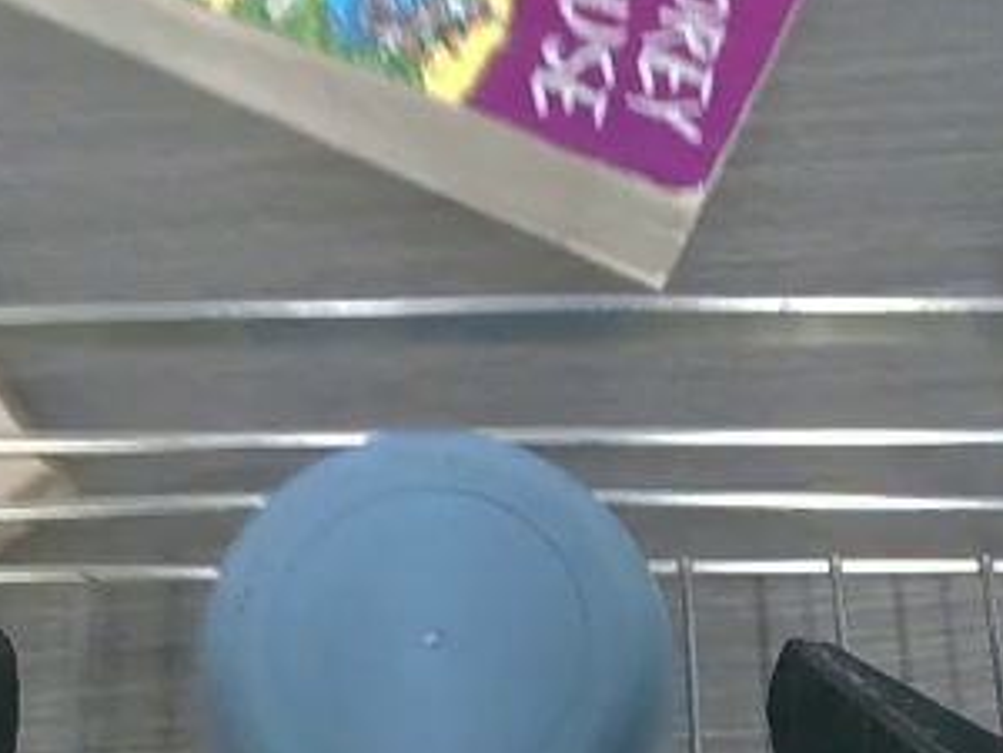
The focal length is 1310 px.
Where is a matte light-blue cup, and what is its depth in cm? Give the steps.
Location: (439, 634)
Edge pixels: (205, 691), (673, 691)
Size in the image = 673 − 205 = 468 px
Actual size ≈ 5.4 cm
Distance = focal length × actual size / size in the image = 1310 × 5.4 / 468 = 15.1 cm
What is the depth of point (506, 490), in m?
0.15
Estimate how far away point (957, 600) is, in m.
0.28
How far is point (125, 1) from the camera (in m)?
0.29
